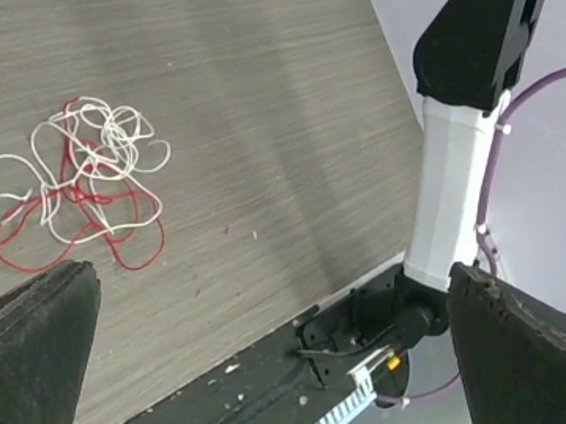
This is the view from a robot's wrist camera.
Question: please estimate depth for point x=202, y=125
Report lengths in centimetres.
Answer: 63.4 cm

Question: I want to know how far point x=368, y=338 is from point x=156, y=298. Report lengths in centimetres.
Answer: 25.0 cm

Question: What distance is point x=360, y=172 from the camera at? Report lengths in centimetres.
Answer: 77.3 cm

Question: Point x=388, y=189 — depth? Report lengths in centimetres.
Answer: 80.2 cm

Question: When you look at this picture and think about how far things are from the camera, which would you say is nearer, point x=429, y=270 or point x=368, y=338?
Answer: point x=429, y=270

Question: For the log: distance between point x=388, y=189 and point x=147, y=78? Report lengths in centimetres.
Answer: 34.9 cm

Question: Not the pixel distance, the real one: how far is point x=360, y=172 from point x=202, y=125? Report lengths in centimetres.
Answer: 23.0 cm

